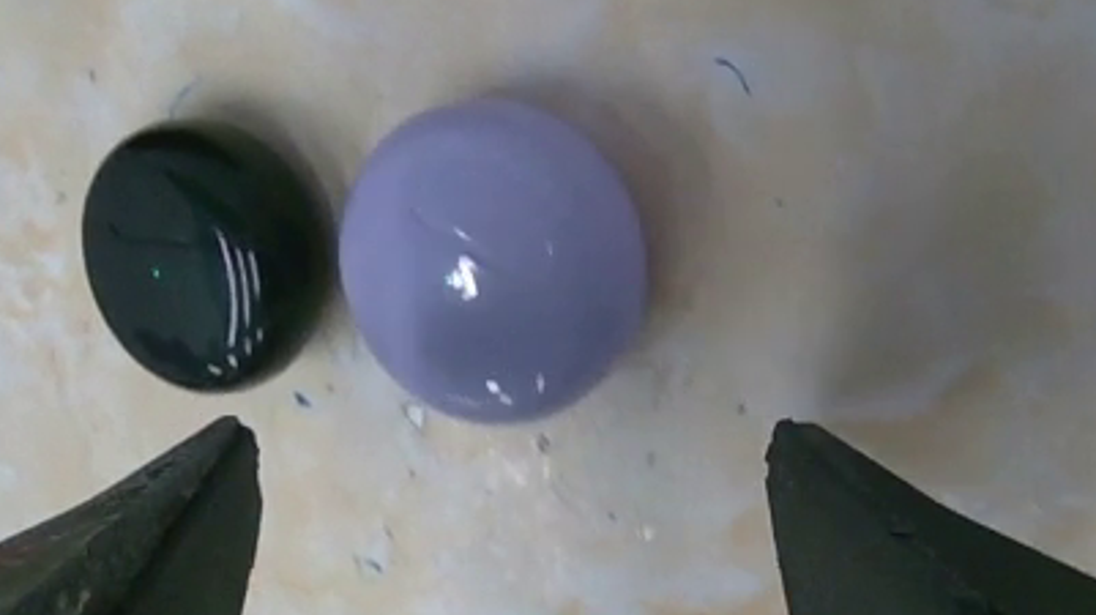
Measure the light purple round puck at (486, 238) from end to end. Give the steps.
True size ≈ 4.7 cm
Endpoints: (443, 107), (545, 413)
Apparent size = √((545 - 443)² + (413 - 107)²) = 323 px
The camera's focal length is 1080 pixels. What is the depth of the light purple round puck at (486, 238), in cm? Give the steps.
Depth = focal length · true size / apparent size = 1080 · 4.7 / 323 = 15.7 cm
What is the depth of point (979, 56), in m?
0.134
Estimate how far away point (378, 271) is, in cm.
16.1
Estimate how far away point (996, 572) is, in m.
0.091
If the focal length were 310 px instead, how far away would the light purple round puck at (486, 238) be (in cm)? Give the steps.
Depth = focal length · true size / apparent size = 310 · 4.7 / 323 = 4.5 cm
